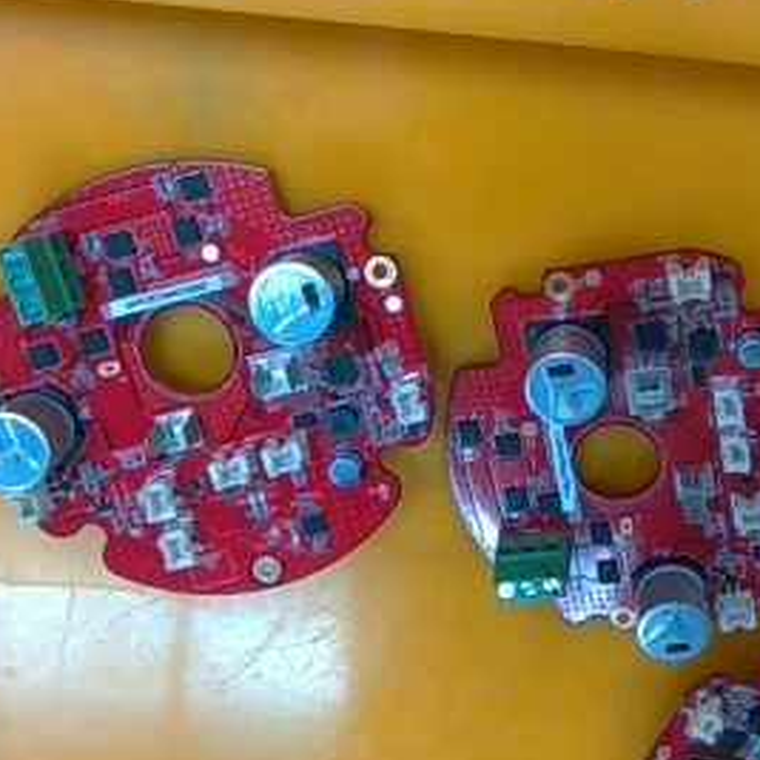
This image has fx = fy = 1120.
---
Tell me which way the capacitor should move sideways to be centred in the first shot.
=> Right.
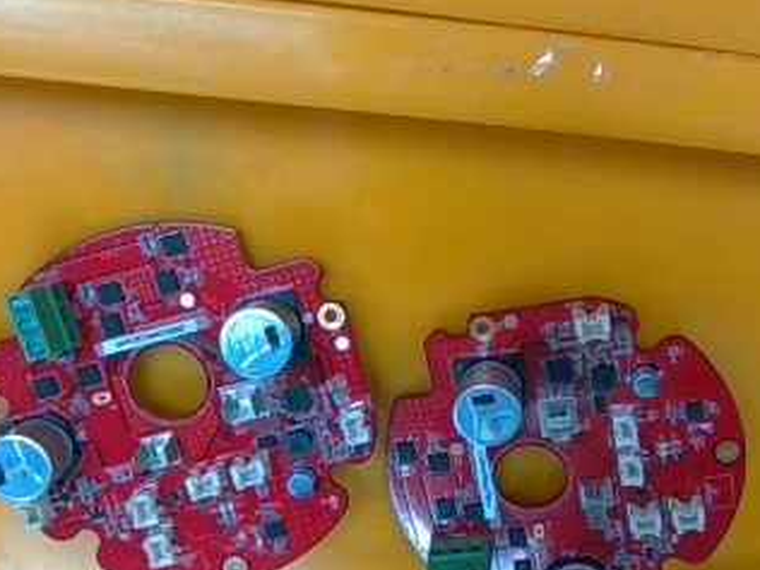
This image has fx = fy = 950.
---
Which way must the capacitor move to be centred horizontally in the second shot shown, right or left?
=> Right.
